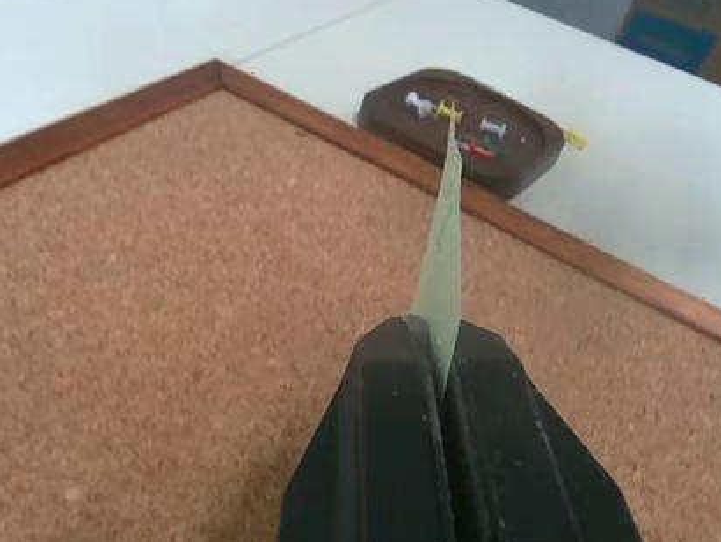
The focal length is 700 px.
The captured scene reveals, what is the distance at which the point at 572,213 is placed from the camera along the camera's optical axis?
1.051 ft

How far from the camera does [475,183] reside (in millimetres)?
308

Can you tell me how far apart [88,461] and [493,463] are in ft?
0.391

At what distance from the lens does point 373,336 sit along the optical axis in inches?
3.34

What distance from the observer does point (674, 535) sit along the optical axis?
0.175 m

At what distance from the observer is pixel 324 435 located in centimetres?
7.3

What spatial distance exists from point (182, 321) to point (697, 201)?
29.0 centimetres

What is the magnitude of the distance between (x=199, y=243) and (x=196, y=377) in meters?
0.056

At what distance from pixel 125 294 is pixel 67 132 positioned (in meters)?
0.088

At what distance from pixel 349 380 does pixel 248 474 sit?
95 mm

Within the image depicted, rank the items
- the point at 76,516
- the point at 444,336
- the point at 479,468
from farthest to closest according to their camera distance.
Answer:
1. the point at 76,516
2. the point at 444,336
3. the point at 479,468

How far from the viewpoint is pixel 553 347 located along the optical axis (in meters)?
0.223

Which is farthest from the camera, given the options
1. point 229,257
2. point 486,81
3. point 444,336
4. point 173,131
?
point 486,81

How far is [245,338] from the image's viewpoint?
194 mm

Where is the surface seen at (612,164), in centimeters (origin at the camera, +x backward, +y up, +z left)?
(-37.5, 5.8, -13.8)

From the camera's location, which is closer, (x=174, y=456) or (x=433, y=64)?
(x=174, y=456)

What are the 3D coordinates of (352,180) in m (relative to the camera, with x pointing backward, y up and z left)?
(-0.272, 0.036, 0.003)

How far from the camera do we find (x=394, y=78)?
1.297 feet

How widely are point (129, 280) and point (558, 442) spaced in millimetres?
160

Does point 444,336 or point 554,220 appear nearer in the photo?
point 444,336

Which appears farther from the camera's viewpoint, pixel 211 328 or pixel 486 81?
pixel 486 81

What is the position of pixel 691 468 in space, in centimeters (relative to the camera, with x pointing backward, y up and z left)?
(-19.5, -5.7, -9.5)

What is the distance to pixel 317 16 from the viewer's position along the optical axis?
0.446 m
